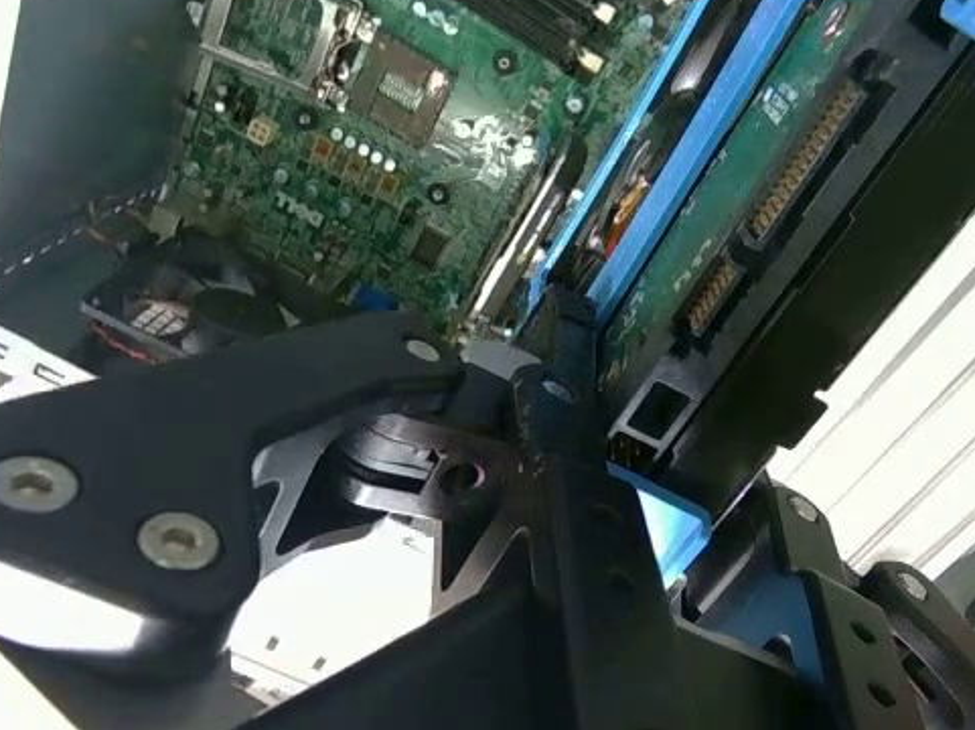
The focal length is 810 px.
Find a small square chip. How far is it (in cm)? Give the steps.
Position in the image: (400, 90)
Opposite edges: (363, 68), (441, 112)
Apparent span = √((441 − 363)² + (112 − 68)²) = 90 px
Physical span ≈ 4.1 cm
Depth = focal length × physical span / apparent span = 810 × 4.1 / 90 = 36.9 cm
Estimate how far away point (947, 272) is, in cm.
44.6
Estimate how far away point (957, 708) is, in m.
0.10
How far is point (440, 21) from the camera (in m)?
0.37
